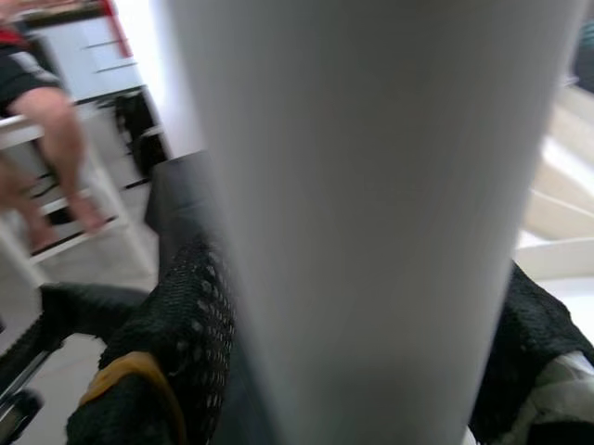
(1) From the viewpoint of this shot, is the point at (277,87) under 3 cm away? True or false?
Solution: False.
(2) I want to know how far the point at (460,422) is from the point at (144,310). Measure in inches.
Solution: 2
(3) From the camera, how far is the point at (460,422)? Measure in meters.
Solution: 0.06
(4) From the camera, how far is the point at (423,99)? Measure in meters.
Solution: 0.04
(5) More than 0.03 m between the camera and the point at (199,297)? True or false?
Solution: True.
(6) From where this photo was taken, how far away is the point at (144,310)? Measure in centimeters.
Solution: 6
